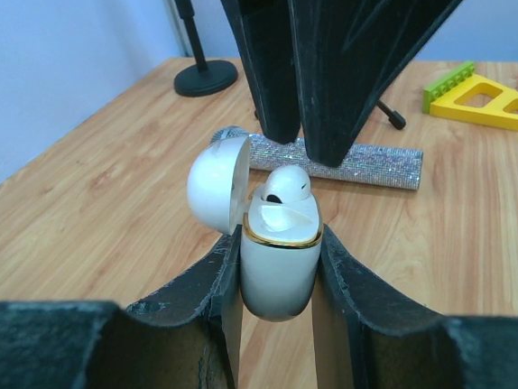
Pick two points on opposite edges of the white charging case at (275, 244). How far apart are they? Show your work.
Actual size ≈ 5.2 cm
Edges: (217, 141), (308, 301)
Apparent size = sqrt((308 - 217)^2 + (301 - 141)^2) = 184 px
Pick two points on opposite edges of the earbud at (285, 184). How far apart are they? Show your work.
Actual size ≈ 1.5 cm
Edges: (265, 184), (309, 184)
Apparent size = 309 - 265 = 44 px
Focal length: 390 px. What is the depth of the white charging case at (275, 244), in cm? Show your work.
Depth = focal length * actual size / apparent size = 390 * 5.2 / 184 = 11.0 cm
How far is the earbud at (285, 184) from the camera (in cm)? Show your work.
Depth = focal length * actual size / apparent size = 390 * 1.5 / 44 = 13.3 cm
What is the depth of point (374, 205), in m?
0.38
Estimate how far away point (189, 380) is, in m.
0.06
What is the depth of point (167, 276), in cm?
35.4
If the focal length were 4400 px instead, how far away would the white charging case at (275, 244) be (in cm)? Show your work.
Depth = focal length * actual size / apparent size = 4400 * 5.2 / 184 = 124.3 cm
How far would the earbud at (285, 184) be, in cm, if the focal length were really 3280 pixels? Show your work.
Depth = focal length * actual size / apparent size = 3280 * 1.5 / 44 = 111.8 cm
